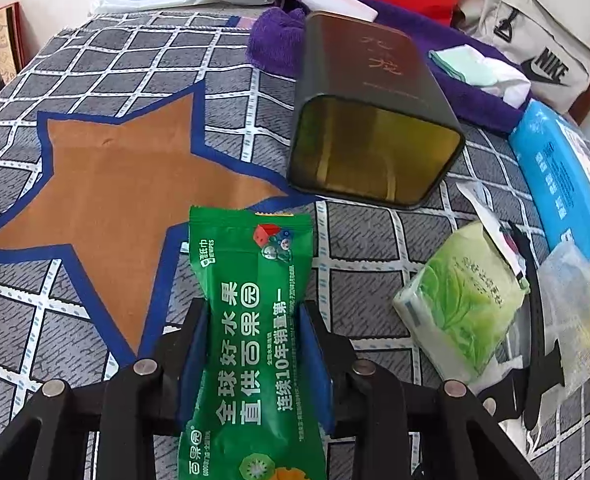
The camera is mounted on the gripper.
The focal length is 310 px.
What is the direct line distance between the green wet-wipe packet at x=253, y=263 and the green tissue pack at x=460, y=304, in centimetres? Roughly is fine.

9 cm.

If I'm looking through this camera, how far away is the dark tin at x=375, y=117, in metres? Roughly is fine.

0.12 m.

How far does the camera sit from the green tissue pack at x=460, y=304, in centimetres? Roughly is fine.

12 cm.

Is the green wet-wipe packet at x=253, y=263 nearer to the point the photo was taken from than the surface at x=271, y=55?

Yes.

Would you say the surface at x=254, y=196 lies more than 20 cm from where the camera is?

No.

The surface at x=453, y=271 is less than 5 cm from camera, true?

No.

